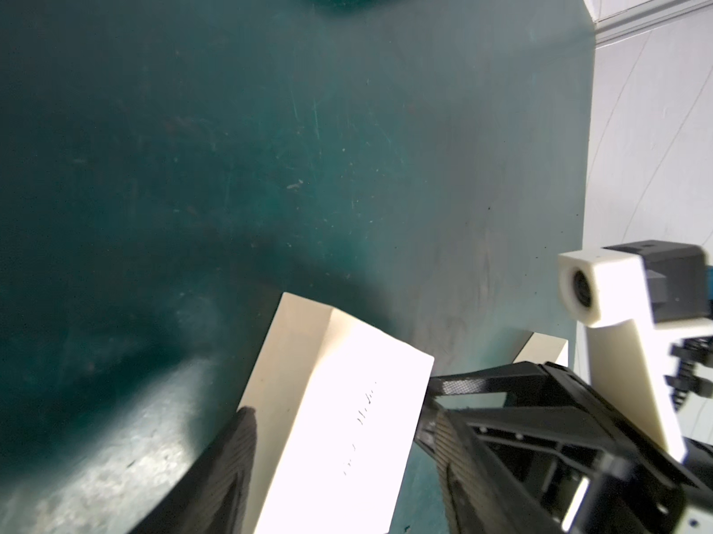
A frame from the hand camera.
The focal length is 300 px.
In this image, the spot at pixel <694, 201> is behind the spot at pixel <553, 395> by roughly 30.7cm.
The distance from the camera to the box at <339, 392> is 11.1cm.
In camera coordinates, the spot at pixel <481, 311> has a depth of 27.8cm.
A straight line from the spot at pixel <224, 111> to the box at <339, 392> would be 10.5cm long.
